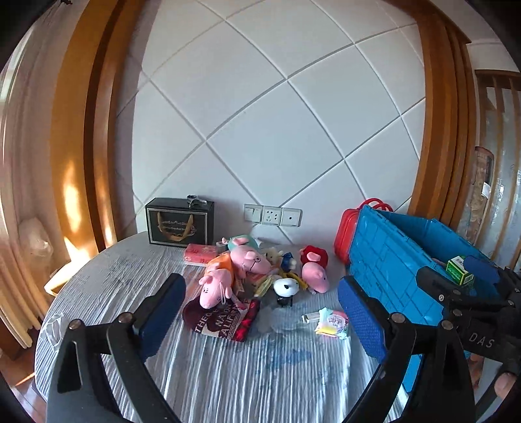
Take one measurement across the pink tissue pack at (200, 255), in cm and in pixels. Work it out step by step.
Physical size: about 8.1 cm
Endpoints: (200, 266), (201, 244)
Size in the image = sqrt((201 - 200)^2 + (266 - 244)^2) = 22 px
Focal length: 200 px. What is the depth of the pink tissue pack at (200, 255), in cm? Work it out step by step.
Depth = focal length * physical size / size in the image = 200 * 8.1 / 22 = 73.6 cm
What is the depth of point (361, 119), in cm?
72.1
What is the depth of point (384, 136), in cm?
74.9
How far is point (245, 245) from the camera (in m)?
0.632
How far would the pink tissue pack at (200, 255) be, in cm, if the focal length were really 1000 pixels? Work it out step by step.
Depth = focal length * physical size / size in the image = 1000 * 8.1 / 22 = 368.2 cm
